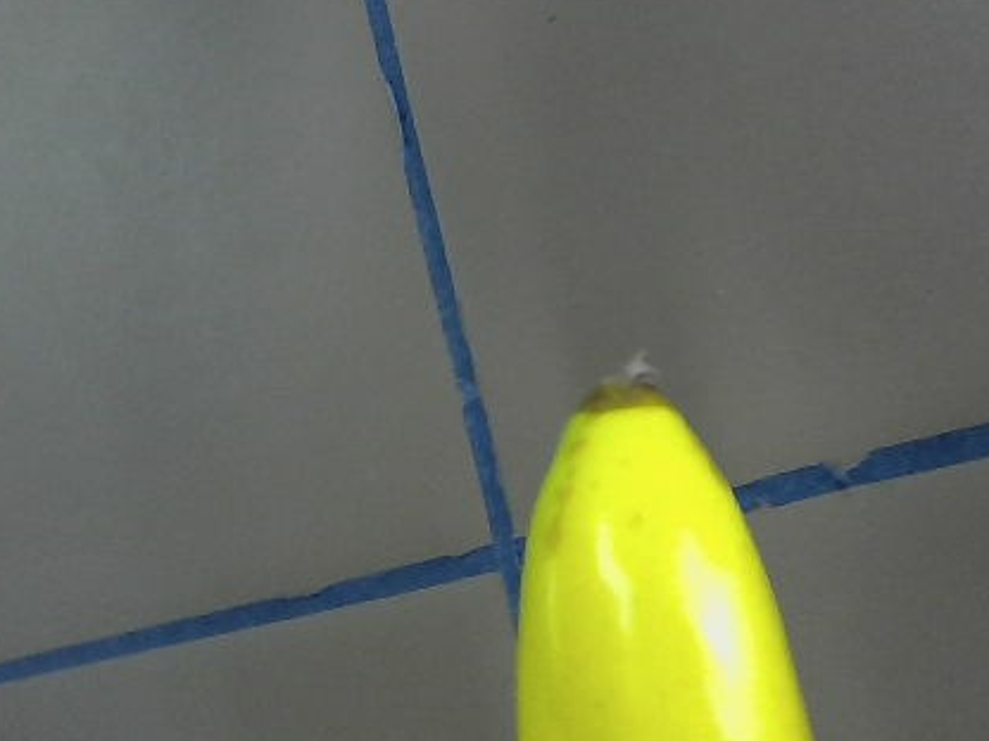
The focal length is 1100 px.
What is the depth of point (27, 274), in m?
0.542
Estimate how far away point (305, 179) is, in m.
0.462
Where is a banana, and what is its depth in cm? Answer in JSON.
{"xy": [662, 716], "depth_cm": 12.9}
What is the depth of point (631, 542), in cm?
14.2
